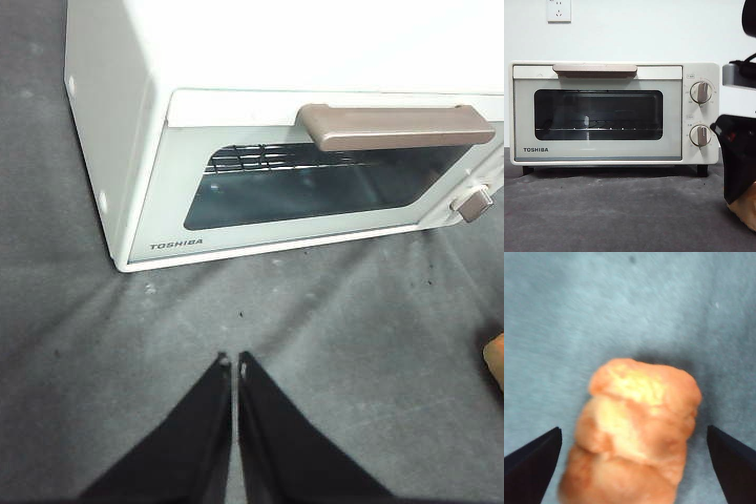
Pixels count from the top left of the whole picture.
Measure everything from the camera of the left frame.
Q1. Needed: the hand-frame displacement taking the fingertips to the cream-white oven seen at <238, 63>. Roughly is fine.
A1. Right by 1 millimeter, up by 77 millimeters and forward by 135 millimeters

